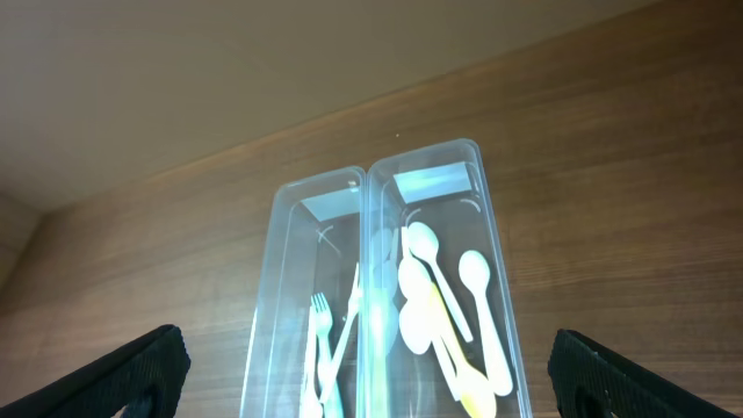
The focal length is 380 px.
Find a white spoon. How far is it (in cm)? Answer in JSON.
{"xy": [473, 262], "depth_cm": 43.7}
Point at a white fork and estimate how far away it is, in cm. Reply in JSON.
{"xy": [323, 317], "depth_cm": 48.3}
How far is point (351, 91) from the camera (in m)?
0.663
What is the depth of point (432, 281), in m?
0.451
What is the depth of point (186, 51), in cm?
58.8
